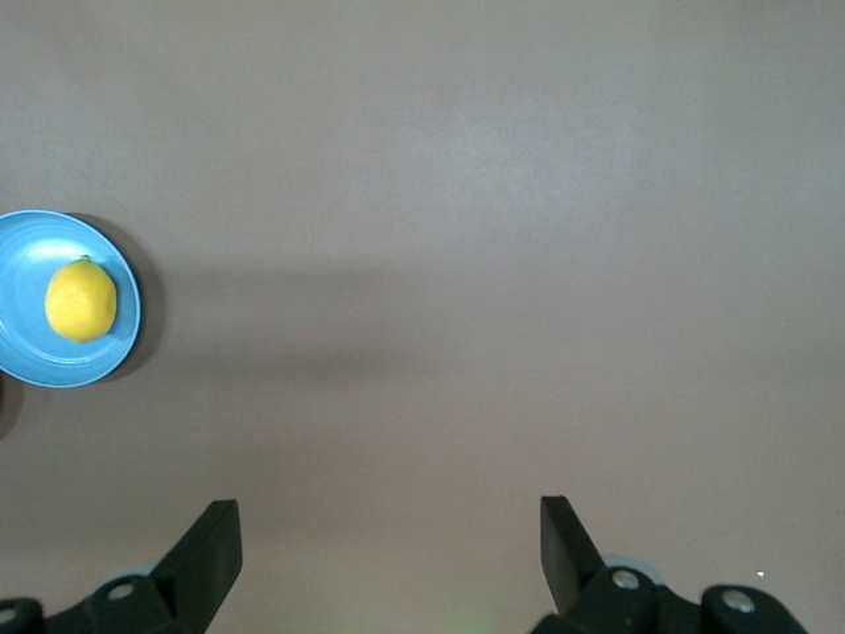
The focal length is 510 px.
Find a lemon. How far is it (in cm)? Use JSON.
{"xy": [81, 303], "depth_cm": 52.6}
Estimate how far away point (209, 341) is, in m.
0.595
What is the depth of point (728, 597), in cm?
9.7
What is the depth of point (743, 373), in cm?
60.7
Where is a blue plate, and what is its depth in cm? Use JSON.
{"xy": [40, 241], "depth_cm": 56.4}
